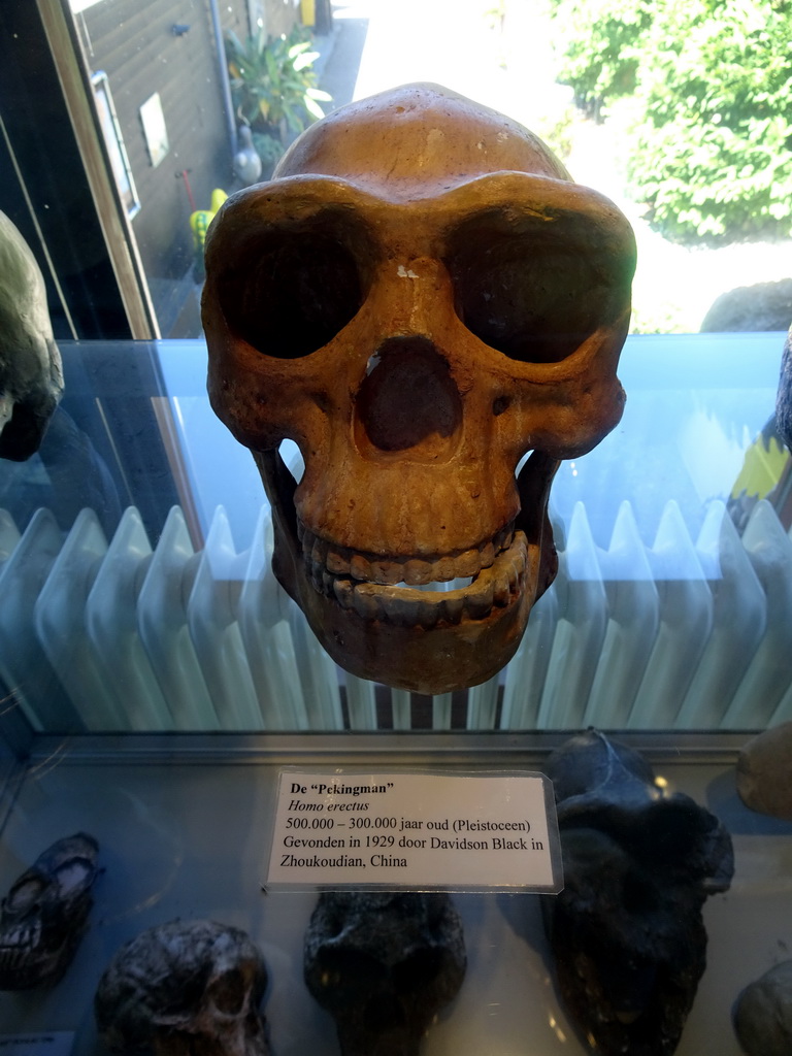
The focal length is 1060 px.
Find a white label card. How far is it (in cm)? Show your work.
Location: (416, 831)
Edge pixels: (274, 829), (558, 833)
Span in the image = √((558 − 274)² + (833 − 829)²) = 284 px
Actual span ≈ 10.1 cm
Distance from the camera = focal length × actual span ÷ span in the image = 1060 × 10.1 ÷ 284 = 37.7 cm
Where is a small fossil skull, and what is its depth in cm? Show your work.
Location: (419, 371)
Edge pixels: (414, 689), (419, 85)
Span in the image = √((419 − 414)² + (689 − 85)²) = 604 px
Actual span ≈ 19.4 cm
Distance from the camera = focal length × actual span ÷ span in the image = 1060 × 19.4 ÷ 604 = 34.0 cm
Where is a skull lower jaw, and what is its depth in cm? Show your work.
Location: (415, 615)
Edge pixels: (282, 585), (529, 613)
Span in the image = √((529 − 282)² + (613 − 585)²) = 249 px
Actual span ≈ 8.0 cm
Distance from the camera = focal length × actual span ÷ span in the image = 1060 × 8.0 ÷ 249 = 34.1 cm
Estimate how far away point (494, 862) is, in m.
0.371
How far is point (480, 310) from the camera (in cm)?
36.8
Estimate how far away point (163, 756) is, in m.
0.481
